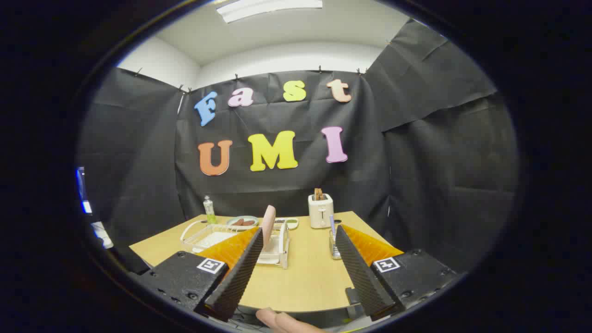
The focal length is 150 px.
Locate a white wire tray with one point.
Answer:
(208, 233)

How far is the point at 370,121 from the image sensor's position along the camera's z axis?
107.4 cm

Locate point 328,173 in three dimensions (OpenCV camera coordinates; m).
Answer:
(0.201, 0.023, 1.063)

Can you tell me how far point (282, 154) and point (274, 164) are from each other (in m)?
0.108

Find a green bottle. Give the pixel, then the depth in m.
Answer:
[210,210], 0.761 m

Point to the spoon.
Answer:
(331, 224)

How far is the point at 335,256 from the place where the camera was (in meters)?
0.409

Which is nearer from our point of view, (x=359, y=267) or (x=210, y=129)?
(x=359, y=267)

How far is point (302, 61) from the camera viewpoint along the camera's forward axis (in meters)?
1.100

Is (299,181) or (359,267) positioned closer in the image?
(359,267)

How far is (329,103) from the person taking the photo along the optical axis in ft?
3.527

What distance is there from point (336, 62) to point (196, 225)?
6.578 ft

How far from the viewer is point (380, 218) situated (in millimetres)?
1030

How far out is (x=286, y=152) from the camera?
1.067 m

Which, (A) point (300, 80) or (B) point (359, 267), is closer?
(B) point (359, 267)

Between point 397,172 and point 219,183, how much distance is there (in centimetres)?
136.3

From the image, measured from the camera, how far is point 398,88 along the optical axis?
0.720 m

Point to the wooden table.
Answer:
(305, 282)

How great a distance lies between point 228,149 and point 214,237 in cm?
75.7

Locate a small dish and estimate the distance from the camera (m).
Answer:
(243, 222), 0.788 m

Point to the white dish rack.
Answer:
(277, 247)

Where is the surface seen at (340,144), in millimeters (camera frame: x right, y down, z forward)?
(297, -221, 1068)

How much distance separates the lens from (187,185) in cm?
101.8
